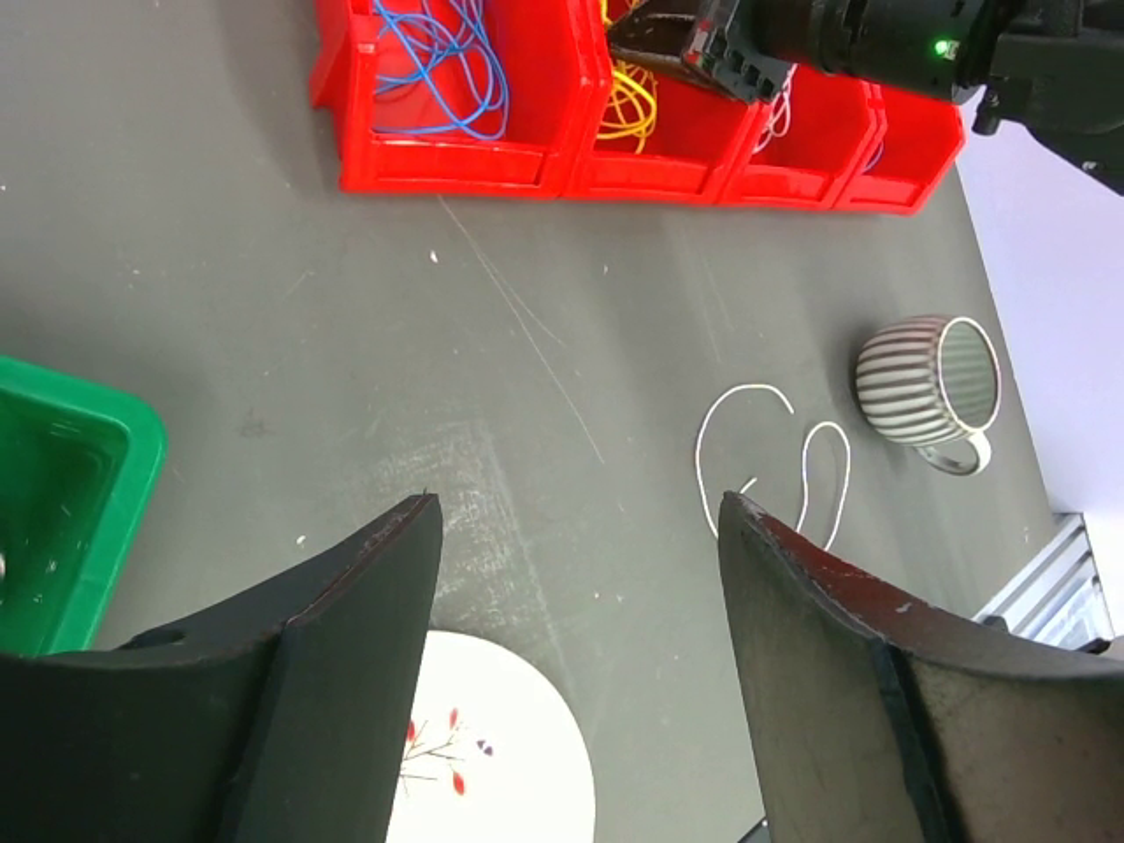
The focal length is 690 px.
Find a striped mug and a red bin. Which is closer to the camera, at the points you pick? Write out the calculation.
Striped mug: pixel (928, 378), depth ≈ 48.7 cm
Red bin: pixel (459, 167), depth ≈ 33.5 cm
Comparison: 33.5 < 48.7
Answer: red bin
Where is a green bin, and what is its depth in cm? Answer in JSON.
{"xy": [123, 461], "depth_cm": 23.0}
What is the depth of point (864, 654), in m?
0.072
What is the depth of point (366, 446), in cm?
33.7
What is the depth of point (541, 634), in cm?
37.6
